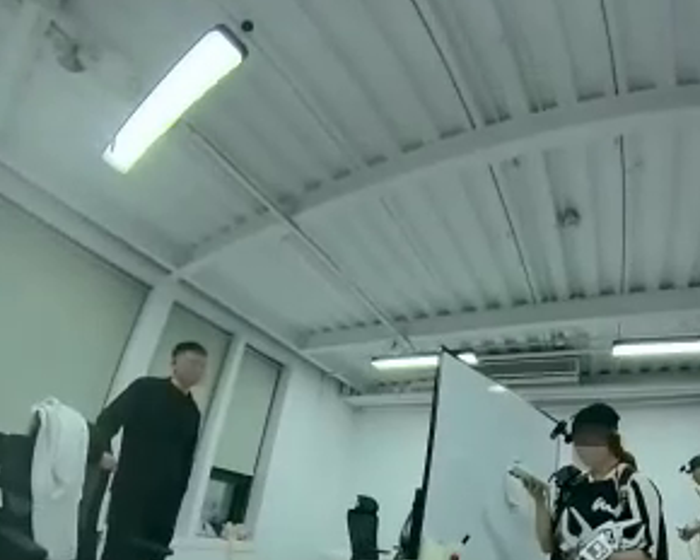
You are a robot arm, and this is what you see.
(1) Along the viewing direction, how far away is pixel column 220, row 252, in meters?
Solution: 2.852
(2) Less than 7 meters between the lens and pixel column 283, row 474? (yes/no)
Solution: Yes
